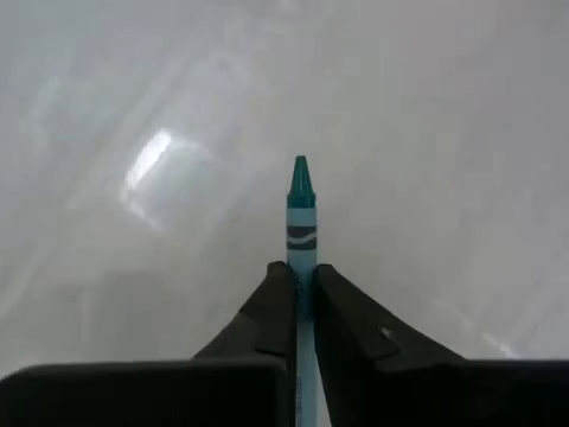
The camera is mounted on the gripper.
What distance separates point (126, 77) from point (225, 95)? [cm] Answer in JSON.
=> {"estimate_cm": 3.1}
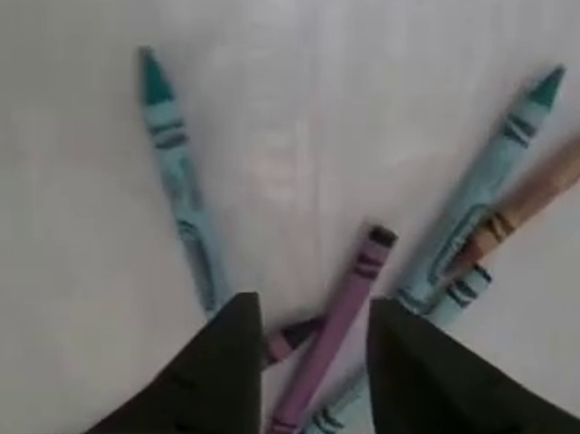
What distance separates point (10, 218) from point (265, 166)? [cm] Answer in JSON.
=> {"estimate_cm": 6.8}
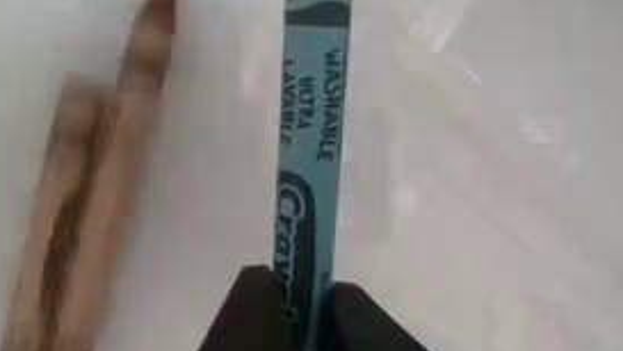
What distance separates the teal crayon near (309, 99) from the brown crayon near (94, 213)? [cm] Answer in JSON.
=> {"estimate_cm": 5.6}
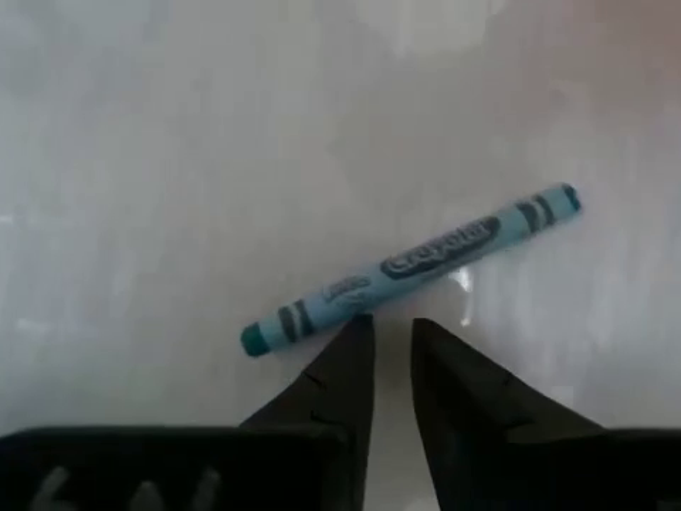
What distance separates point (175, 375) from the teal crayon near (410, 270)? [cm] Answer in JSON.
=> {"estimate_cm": 6.3}
